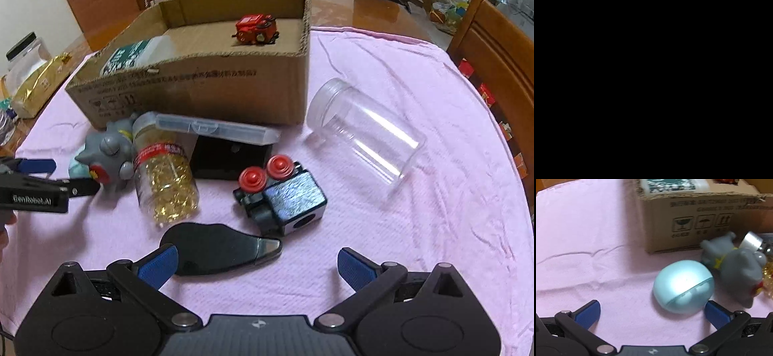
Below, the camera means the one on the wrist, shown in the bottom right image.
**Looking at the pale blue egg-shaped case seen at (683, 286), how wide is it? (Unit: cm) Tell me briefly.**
About 5 cm, judging by the image.

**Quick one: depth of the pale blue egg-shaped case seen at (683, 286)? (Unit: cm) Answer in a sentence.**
It's 13 cm away.

